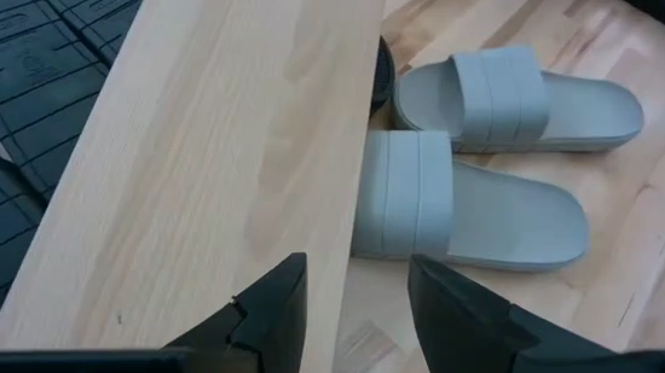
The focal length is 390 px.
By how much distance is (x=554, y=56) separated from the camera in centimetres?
47.0

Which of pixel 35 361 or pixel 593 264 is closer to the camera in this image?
pixel 35 361

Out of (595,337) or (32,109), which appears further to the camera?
(595,337)

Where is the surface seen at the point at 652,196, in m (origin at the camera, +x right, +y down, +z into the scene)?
(0.317, 0.010, 0.391)

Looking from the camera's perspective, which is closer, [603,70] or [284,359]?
[284,359]

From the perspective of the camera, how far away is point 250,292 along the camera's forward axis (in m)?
0.079

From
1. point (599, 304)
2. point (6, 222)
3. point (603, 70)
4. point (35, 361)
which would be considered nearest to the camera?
point (35, 361)

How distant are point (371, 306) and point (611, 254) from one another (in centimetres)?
23.0

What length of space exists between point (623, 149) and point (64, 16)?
53.8 cm

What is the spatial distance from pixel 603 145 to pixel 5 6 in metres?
0.525

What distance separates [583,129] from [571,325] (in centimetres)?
17.8

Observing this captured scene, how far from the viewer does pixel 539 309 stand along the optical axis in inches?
12.60

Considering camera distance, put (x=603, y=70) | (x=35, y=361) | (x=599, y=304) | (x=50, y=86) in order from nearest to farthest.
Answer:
(x=35, y=361) → (x=50, y=86) → (x=599, y=304) → (x=603, y=70)

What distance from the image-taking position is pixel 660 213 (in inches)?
15.06

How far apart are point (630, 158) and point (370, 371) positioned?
35.1 centimetres

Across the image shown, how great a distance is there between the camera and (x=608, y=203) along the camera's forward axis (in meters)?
0.380

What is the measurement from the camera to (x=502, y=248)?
0.306 meters

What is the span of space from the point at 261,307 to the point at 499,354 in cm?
4.1

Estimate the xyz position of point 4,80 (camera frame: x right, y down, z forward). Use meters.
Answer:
(-0.235, -0.076, 0.274)

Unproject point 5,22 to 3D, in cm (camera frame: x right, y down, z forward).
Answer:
(-24.7, -12.4, 29.2)

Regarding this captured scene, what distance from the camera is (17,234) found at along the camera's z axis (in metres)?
0.250

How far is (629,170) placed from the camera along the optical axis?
40.3 cm

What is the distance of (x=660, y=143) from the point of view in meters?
0.427
